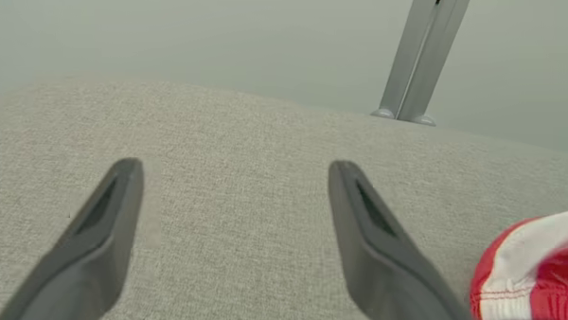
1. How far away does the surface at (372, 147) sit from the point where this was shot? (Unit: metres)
0.393 m from the camera.
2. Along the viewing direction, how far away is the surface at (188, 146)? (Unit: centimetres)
It's about 34.5 cm away.
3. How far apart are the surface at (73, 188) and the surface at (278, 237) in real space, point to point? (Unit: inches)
Best guess: 5.3 in.
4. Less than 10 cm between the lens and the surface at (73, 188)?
No
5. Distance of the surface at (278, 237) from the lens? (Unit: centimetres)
27.8 cm from the camera.
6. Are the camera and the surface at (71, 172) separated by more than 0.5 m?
No
